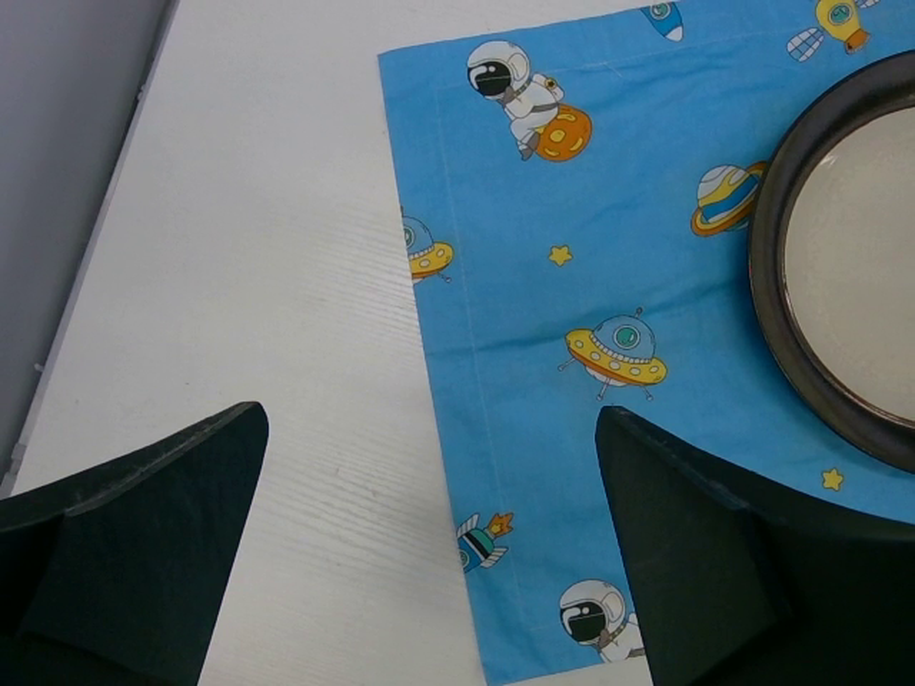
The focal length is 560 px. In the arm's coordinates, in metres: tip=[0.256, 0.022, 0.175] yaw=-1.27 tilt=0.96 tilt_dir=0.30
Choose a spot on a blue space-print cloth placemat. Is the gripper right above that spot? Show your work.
Blue space-print cloth placemat: at (579, 160)
Where the gripper would land: (441, 406)
Offset right in the picture ≈ 0.078 m
Offset up in the picture ≈ 0.138 m
Picture right, in the arm's axes = (cos(yaw), sin(yaw)) = (cos(-1.27), sin(-1.27)) = (0.296, -0.955)
Picture up, in the arm's axes = (-sin(yaw), cos(yaw)) = (0.955, 0.296)
Move = offset right × picture right + offset up × picture up = 0.078 × (0.296, -0.955) + 0.138 × (0.955, 0.296) = (0.155, -0.034) m
New position = tip + move = (0.256, 0.022) + (0.155, -0.034) = (0.411, -0.012) m
Length of the move = √(0.155² + (-0.034)²) = 0.159 m
Lined up (within 0.02 m)? 0.159 ≥ 0.02, so no
